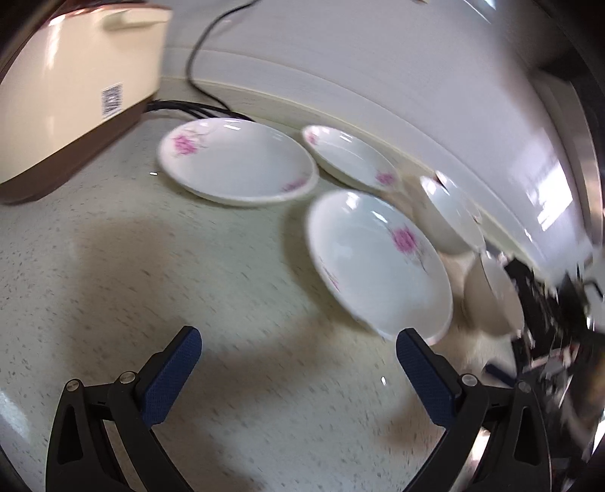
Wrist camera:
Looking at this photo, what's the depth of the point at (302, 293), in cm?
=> Roughly 15.6cm
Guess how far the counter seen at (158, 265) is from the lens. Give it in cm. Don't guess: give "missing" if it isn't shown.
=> Roughly 12.6cm
